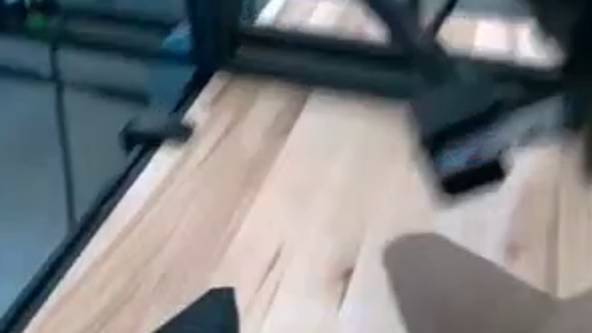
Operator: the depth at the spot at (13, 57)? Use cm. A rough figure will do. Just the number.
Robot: 213
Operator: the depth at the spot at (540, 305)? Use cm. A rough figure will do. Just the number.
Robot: 9
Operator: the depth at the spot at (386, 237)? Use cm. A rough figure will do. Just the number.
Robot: 46
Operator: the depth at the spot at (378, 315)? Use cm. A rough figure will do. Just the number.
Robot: 40
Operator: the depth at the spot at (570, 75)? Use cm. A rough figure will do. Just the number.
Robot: 23
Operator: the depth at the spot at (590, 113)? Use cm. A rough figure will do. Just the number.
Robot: 23
